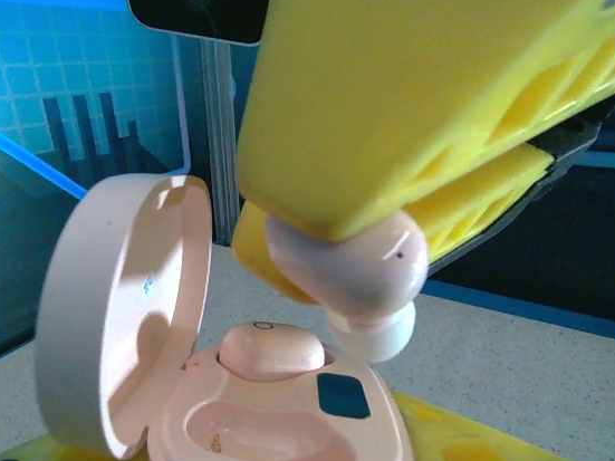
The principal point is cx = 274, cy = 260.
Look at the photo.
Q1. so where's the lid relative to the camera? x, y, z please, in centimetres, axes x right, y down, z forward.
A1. (-1.7, 0.0, 4.6)

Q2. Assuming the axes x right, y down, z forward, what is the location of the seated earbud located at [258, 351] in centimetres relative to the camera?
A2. (-0.3, 1.7, 8.0)

